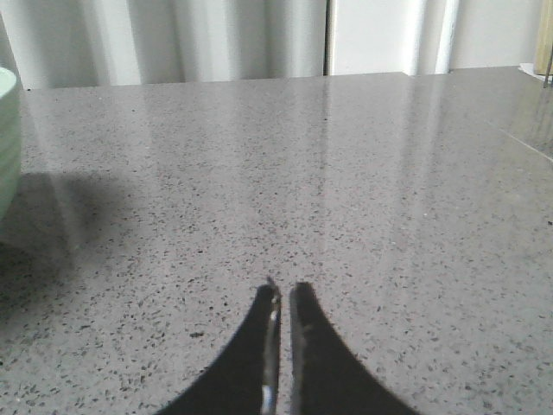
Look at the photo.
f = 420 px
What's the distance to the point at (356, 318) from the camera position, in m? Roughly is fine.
Approximately 0.20 m.
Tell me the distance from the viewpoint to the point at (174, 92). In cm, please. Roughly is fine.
Approximately 58 cm.
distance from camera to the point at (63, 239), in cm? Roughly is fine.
Approximately 27 cm.
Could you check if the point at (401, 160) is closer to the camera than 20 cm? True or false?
False.
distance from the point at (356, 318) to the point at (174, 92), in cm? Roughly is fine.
Approximately 46 cm.
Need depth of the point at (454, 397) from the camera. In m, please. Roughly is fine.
Approximately 0.17 m.
